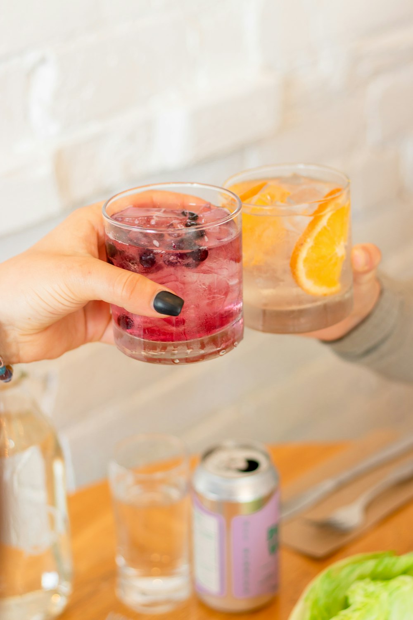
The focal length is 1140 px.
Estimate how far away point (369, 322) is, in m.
0.985
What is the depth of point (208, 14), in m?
1.091
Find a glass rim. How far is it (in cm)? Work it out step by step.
Position in the image: (172, 187)
Edges: (101, 208), (241, 202)
Apparent span = √((241 - 101)² + (208 - 202)²) = 140 px
Physical span ≈ 8.9 cm
Distance from the camera = focal length × physical span / apparent span = 1140 × 8.9 / 140 = 72.5 cm
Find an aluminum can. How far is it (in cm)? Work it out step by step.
Position in the image: (235, 526)
Edges: (235, 441), (235, 611)
Apparent span = 611 - 441 = 170 px
Physical span ≈ 12.6 cm
Distance from the camera = focal length × physical span / apparent span = 1140 × 12.6 / 170 = 84.5 cm
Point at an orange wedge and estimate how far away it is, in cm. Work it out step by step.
Position in the image: (322, 249)
Edges: (311, 294), (338, 189)
Apparent span = √((338 - 311)² + (294 - 189)²) = 108 px
Physical span ≈ 6.9 cm
Distance from the camera = focal length × physical span / apparent span = 1140 × 6.9 / 108 = 72.8 cm
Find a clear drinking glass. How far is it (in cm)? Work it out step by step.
Position in the image: (181, 265)
Edges: (169, 184), (191, 361)
Apparent span = √((191 - 169)² + (361 - 184)²) = 178 px
Physical span ≈ 10.6 cm
Distance from the camera = focal length × physical span / apparent span = 1140 × 10.6 / 178 = 67.9 cm
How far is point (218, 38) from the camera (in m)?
1.112
